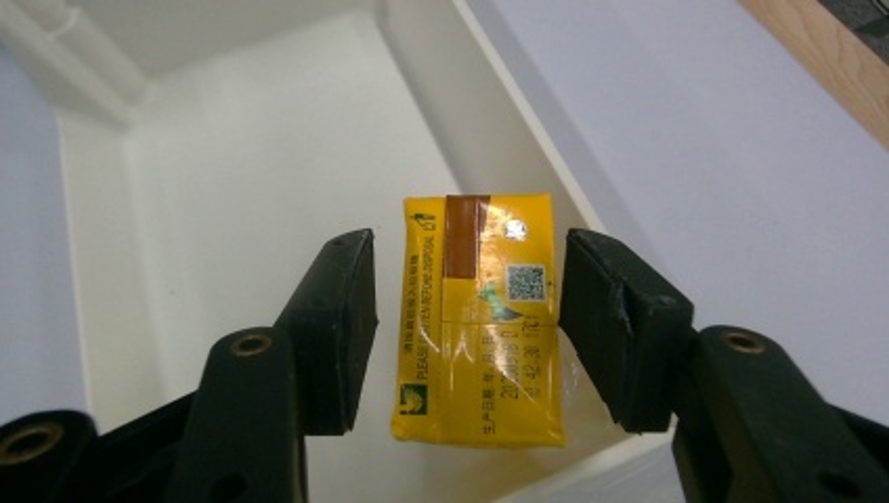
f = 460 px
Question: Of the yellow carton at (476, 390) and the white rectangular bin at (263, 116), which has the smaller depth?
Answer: The yellow carton

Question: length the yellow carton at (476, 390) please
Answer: 6.1 cm

